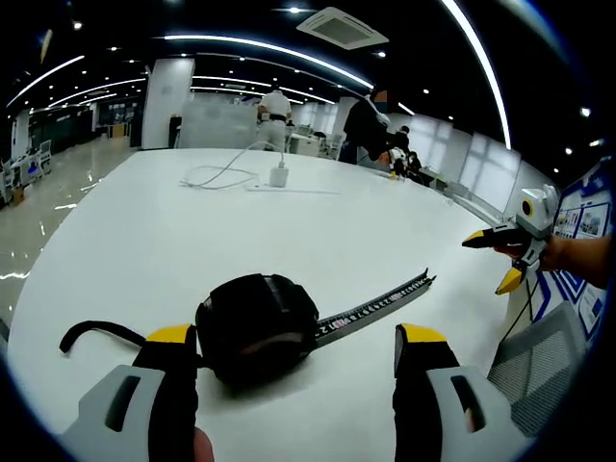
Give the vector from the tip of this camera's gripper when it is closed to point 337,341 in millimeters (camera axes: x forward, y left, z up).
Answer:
(66, -31, -48)

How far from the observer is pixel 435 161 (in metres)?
4.635

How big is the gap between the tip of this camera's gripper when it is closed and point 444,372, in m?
0.083

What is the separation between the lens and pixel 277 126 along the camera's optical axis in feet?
7.940

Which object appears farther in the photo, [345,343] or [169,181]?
[169,181]

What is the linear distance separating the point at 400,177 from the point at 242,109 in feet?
3.997

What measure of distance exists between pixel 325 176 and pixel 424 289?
597mm

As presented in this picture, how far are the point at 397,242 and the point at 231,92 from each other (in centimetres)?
665.4

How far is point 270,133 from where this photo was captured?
95.87 inches

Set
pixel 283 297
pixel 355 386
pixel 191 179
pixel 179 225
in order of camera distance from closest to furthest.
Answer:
1. pixel 283 297
2. pixel 355 386
3. pixel 179 225
4. pixel 191 179

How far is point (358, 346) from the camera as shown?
178 mm

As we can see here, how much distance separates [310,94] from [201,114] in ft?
19.366

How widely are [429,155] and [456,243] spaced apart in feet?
18.973

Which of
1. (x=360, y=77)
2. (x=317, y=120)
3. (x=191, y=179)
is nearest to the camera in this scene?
(x=191, y=179)

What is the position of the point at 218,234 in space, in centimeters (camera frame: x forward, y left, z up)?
(29.1, 12.8, 0.0)

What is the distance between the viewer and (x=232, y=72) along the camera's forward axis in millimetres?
4139

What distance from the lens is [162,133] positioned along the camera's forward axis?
10.052 ft

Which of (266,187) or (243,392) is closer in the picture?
(243,392)

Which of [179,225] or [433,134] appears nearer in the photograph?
[179,225]

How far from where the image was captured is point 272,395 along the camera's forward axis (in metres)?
0.122

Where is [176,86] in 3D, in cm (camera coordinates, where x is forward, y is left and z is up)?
(268.6, 253.3, 298.7)

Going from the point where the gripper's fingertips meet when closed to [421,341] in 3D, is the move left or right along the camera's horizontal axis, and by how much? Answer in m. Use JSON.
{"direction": "right", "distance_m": 0.058}

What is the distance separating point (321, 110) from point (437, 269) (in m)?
6.596

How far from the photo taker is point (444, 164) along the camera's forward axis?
4.414m

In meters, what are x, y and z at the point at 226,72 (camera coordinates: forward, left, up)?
(4.071, 2.117, 4.528)

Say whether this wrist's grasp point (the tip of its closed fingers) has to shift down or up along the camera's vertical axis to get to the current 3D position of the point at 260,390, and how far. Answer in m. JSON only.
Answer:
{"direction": "down", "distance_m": 0.065}

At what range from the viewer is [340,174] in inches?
34.62
